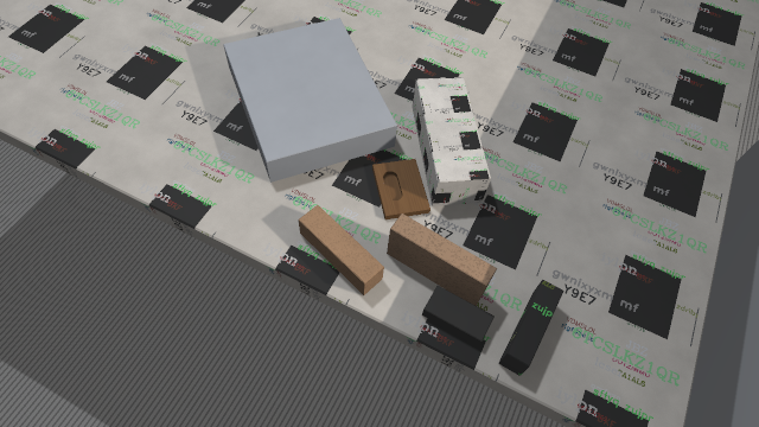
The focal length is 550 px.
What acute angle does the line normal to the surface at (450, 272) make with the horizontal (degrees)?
1
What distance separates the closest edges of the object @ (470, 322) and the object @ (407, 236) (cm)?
0.5
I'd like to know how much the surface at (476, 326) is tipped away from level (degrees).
0
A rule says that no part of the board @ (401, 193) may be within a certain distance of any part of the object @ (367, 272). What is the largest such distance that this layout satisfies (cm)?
5.2
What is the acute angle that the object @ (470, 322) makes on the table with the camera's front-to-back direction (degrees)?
65
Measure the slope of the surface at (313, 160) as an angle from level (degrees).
90
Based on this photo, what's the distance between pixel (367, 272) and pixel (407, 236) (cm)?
5.3
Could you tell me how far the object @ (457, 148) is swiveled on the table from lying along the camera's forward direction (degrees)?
12
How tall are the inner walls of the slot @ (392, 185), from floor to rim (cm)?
0.6
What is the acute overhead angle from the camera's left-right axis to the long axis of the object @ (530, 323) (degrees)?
59
